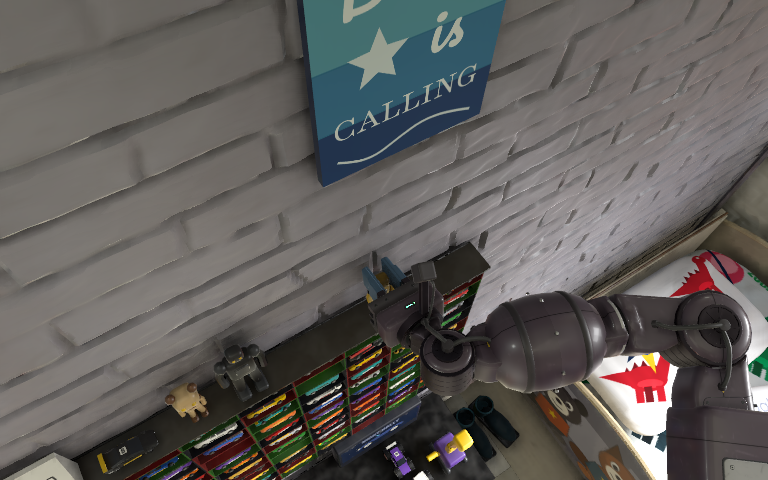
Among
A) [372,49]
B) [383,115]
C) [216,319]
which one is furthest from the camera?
[216,319]

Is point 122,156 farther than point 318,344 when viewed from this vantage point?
No

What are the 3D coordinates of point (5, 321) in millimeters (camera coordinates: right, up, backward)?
(-358, -77, -547)

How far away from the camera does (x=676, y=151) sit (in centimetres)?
133.8

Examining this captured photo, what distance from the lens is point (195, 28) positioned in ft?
1.40

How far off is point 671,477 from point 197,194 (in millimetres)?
689

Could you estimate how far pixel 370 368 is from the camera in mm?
1133

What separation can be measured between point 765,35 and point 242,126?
3.477 feet

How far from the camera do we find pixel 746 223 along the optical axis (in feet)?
6.86

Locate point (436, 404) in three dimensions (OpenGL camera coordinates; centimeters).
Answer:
(16.2, -50.8, -178.5)

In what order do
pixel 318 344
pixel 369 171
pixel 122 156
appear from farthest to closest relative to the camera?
pixel 318 344 → pixel 369 171 → pixel 122 156

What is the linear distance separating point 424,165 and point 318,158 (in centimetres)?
20.0

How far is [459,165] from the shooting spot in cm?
80.8

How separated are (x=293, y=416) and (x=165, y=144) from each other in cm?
73.0

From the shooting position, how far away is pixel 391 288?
902mm

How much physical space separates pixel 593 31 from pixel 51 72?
624mm

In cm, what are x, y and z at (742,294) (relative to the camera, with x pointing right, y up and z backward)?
(115.1, -17.5, -185.8)

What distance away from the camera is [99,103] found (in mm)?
428

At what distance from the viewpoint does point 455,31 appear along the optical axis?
22.01 inches

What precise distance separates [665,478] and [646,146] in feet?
3.31

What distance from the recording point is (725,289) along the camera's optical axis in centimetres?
184.9

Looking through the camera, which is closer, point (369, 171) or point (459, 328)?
point (369, 171)

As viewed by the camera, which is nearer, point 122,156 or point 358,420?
point 122,156
